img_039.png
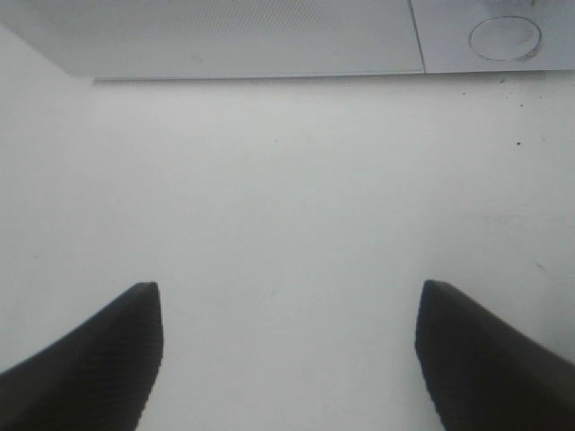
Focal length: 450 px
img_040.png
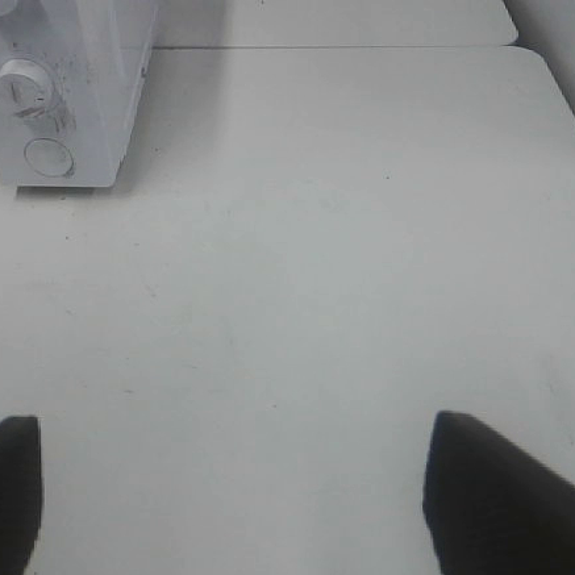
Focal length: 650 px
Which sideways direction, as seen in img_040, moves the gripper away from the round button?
Right.

